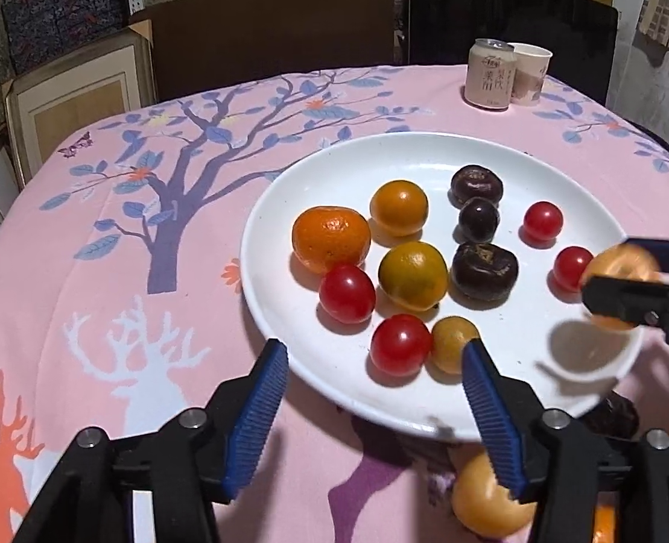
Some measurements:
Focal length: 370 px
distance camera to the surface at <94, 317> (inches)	8.5
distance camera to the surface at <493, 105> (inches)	16.6
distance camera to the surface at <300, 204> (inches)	10.4
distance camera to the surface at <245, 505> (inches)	5.6
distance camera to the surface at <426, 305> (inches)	7.5
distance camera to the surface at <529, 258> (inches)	9.0
